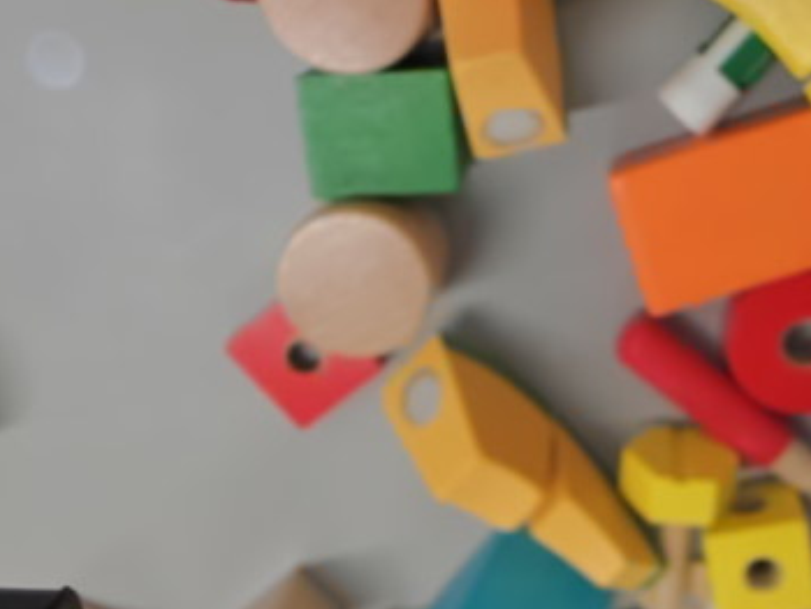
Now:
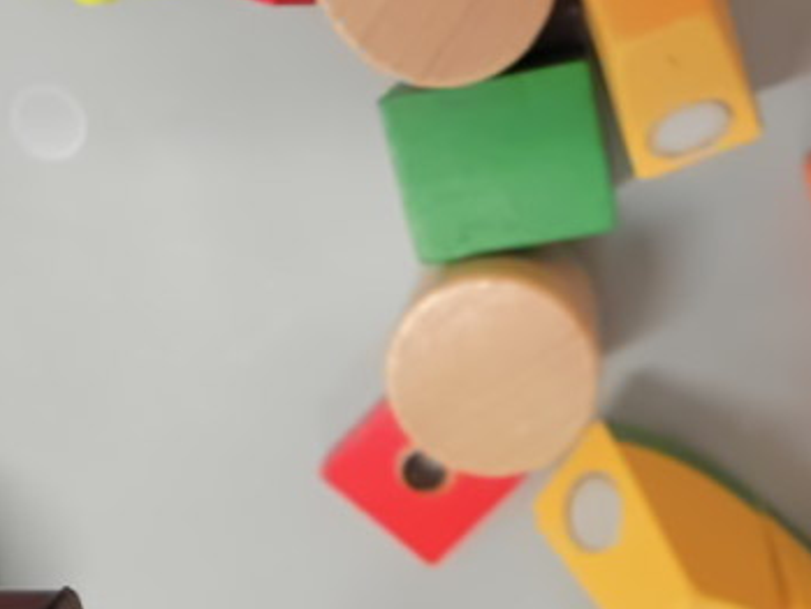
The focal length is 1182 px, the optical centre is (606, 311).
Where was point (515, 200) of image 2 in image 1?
[386, 160]
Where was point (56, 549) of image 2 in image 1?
[19, 382]
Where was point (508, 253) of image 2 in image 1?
[378, 198]
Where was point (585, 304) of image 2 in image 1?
[432, 245]
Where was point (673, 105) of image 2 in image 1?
[497, 109]
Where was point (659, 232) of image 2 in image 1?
[499, 201]
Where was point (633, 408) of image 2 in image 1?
[468, 331]
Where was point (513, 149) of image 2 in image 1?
[388, 124]
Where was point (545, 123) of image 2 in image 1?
[413, 109]
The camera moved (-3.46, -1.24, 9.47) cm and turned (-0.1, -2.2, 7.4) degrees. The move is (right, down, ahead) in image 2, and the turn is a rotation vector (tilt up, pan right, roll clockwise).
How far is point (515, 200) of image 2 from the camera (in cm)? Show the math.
Same point in image 1: (386, 160)
Lens distortion: small
With the camera's turn undone = (386, 160) rotated by (0.1, 2.2, -7.4) degrees = (415, 185)
Parallax in x = 415 - 515 = -100 px
Pixels from centre = 415 - 606 = -191 px
Depth = (focal length · move right - pixels from centre · move ahead) / parallax = (1182 · (-3.46) - (-191) · 9.47) / (-100) = (-4089.72 - (-1808.77)) / (-100) = -2280.95 / (-100) = 22.8 cm
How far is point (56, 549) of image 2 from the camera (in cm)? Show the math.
Same point in image 1: (19, 382)
Lens distortion: small
With the camera's turn undone = (19, 382) rotated by (0.1, 2.2, -7.4) degrees = (88, 449)
Parallax in y = 449 - 549 = -100 px
Pixels from centre = 449 - 311 = 138 px
Depth = (focal length · move down - pixels from centre · move ahead) / parallax = (1182 · (-1.24) - 138 · 9.47) / (-100) = (-1465.68 - 1306.86) / (-100) = -2772.54 / (-100) = 27.7 cm
